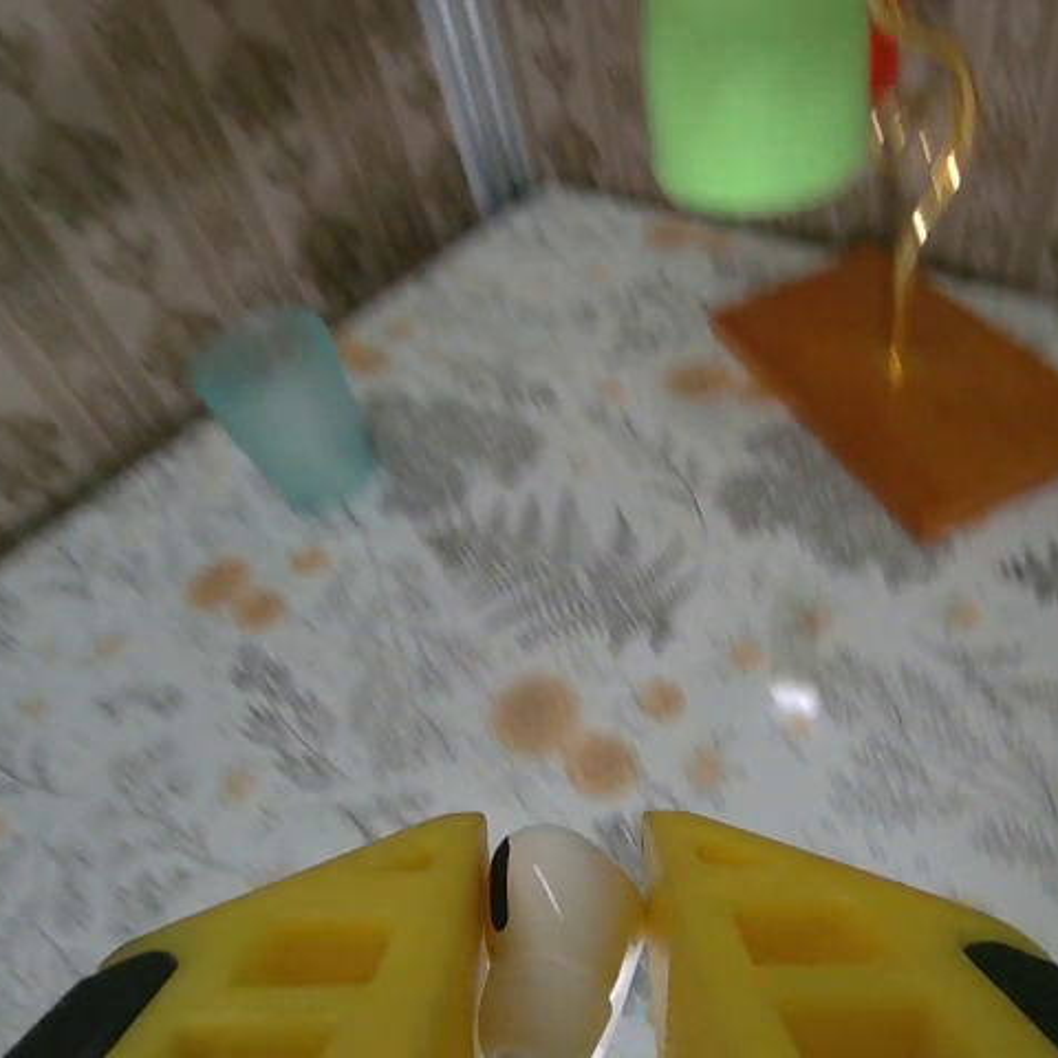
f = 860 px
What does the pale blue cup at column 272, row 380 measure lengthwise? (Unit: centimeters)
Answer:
11.3
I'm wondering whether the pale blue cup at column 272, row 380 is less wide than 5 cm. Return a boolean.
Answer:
False
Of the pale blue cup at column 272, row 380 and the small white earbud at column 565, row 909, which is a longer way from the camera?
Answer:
pale blue cup
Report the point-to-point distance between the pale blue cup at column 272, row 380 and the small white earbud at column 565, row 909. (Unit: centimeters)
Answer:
41.8
